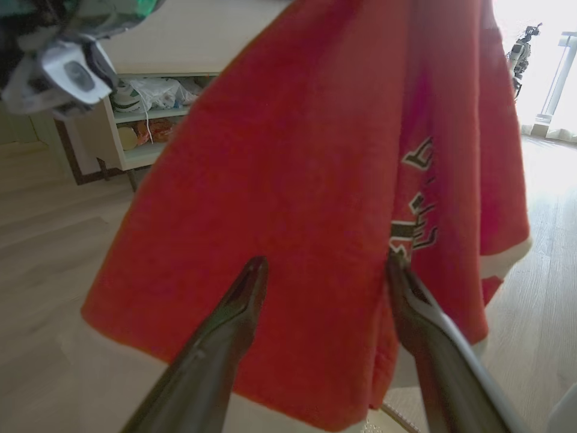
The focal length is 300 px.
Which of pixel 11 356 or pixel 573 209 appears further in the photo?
pixel 573 209

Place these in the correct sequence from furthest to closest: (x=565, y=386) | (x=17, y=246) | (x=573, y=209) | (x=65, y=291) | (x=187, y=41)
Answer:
(x=187, y=41) → (x=573, y=209) → (x=17, y=246) → (x=65, y=291) → (x=565, y=386)

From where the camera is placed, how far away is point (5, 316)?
0.829 meters

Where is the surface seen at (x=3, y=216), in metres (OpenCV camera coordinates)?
(-1.143, -0.002, 1.306)

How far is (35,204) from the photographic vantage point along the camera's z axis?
54.92 inches

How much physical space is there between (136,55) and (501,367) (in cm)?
192.4

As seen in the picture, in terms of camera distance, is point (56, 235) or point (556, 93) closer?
point (56, 235)

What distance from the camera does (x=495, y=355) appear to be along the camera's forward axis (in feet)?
2.161

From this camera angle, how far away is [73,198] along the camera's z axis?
1.438 m

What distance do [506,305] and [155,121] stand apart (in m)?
1.606

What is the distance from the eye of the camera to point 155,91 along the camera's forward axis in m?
1.371

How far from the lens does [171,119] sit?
152.9 cm

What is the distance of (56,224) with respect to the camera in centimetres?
123.8

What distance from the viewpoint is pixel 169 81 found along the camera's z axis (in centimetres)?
140.4

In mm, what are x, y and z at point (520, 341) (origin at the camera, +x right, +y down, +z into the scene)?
(586, 320, 690)

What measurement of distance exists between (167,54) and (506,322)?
6.289 feet

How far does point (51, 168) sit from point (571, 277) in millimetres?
2446

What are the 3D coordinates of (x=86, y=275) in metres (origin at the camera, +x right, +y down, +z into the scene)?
(-0.611, 0.179, 0.977)

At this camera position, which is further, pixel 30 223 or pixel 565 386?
pixel 30 223

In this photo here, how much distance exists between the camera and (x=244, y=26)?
1.880m

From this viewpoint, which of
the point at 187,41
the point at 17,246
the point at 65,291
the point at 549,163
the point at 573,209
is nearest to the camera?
the point at 65,291

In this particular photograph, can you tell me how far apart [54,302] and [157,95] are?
92.4 cm

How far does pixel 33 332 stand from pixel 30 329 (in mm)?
19
